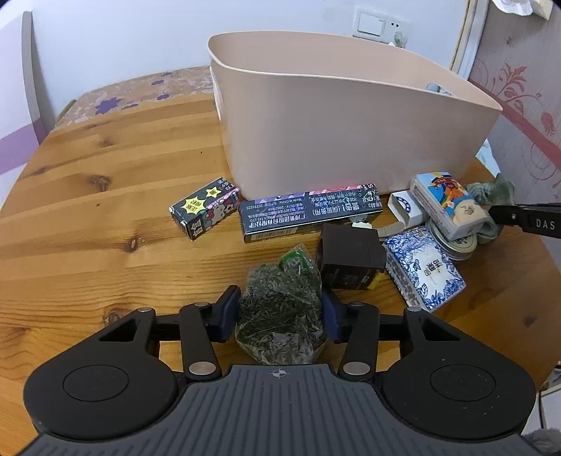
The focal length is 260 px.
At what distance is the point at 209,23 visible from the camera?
42.6 cm

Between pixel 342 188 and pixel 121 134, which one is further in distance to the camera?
pixel 121 134

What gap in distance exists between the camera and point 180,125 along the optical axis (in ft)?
1.020

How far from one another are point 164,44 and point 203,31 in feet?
0.304

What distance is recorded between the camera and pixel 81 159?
26.4 cm

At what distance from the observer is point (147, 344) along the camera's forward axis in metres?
0.070

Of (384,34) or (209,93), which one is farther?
(384,34)

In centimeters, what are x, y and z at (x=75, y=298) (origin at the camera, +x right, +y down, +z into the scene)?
(-15.9, 5.3, 15.3)

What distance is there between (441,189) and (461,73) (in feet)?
2.490

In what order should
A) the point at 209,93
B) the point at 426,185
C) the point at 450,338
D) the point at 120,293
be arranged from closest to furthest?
the point at 450,338 → the point at 120,293 → the point at 426,185 → the point at 209,93

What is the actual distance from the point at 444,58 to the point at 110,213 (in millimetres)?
937

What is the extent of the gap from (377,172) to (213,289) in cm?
15.6

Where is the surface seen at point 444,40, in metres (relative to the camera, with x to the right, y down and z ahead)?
(0.508, -0.582, 0.520)

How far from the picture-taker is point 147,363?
0.188 ft

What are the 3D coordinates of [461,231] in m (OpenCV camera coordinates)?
(0.147, 0.001, 0.174)

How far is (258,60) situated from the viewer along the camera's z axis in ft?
0.893

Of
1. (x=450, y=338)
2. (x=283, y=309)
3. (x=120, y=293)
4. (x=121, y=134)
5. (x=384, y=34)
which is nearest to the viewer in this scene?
(x=450, y=338)

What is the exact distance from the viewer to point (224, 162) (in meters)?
0.261

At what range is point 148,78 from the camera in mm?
459

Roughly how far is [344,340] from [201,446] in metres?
0.073

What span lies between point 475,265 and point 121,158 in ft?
1.311

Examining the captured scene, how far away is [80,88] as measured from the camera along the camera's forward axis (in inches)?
16.87

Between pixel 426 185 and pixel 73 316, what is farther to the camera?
pixel 426 185
